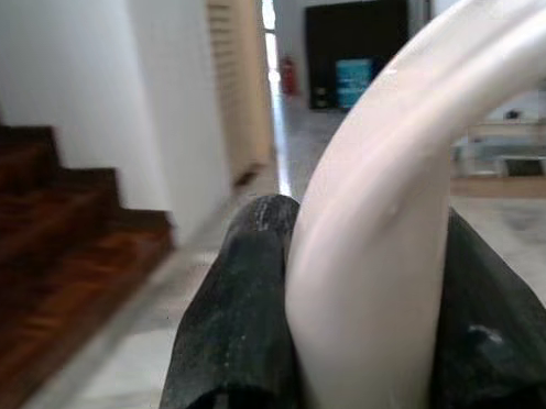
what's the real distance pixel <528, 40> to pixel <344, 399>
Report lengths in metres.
roughly 0.056 m
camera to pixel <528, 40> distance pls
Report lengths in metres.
roughly 0.060 m
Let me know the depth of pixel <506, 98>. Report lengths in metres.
roughly 0.065 m
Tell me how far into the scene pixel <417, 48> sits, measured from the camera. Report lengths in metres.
roughly 0.072 m
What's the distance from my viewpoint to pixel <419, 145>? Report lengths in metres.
roughly 0.065 m
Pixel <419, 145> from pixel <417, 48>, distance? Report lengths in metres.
roughly 0.018 m
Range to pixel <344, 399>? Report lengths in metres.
roughly 0.060 m
